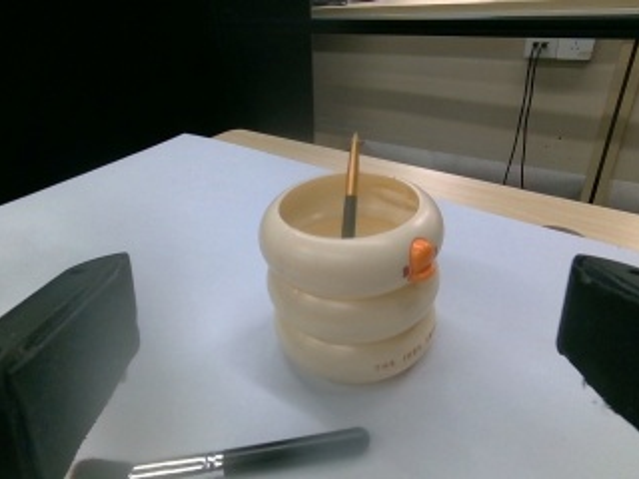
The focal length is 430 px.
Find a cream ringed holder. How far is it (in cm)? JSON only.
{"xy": [354, 276], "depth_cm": 21.2}
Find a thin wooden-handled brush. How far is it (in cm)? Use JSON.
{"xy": [352, 184], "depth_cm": 26.6}
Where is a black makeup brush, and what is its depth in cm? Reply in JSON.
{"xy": [226, 460], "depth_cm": 21.7}
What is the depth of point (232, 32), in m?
1.14
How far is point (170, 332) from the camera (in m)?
0.31
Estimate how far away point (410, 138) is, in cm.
166.2
